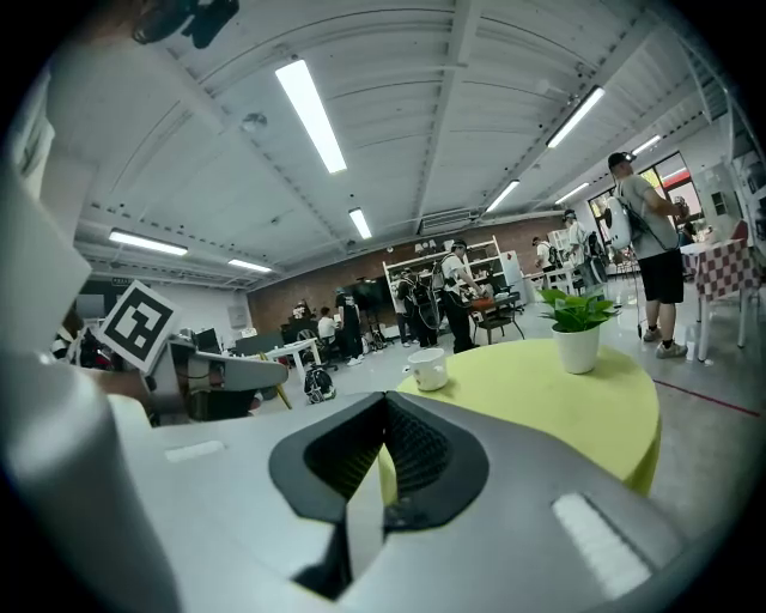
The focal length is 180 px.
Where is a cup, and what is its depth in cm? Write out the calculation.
Pixel: (427, 369)
Edges: (411, 372), (445, 367)
Size in the image = sqrt((445 - 411)^2 + (372 - 367)^2) = 34 px
Actual size: about 8.7 cm
Distance from the camera = focal length * actual size / size in the image = 180 * 8.7 / 34 = 46.1 cm
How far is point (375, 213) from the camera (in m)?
3.569
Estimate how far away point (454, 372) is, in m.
0.492
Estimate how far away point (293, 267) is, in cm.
482.4
